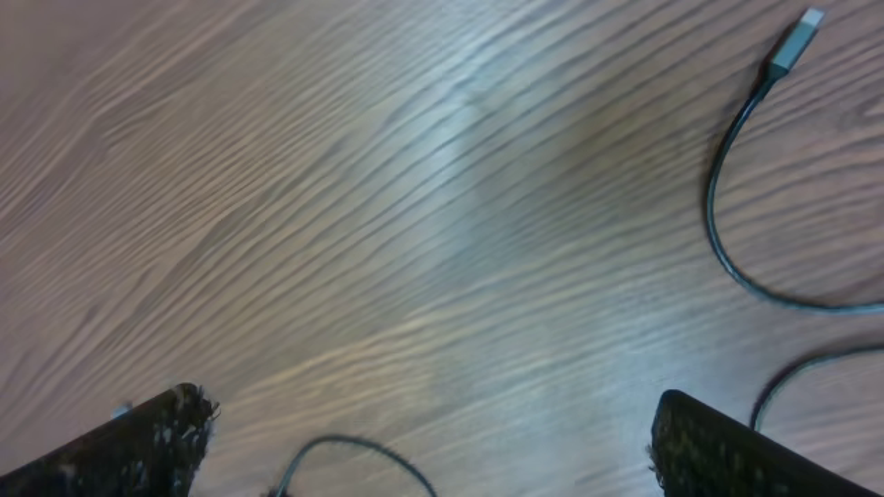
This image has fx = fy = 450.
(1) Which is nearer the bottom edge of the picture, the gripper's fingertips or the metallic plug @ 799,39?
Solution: the gripper's fingertips
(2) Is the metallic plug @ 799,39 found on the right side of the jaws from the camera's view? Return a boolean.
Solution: true
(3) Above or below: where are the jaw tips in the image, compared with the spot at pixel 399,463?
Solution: above
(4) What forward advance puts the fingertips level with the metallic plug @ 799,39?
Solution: 15.4cm
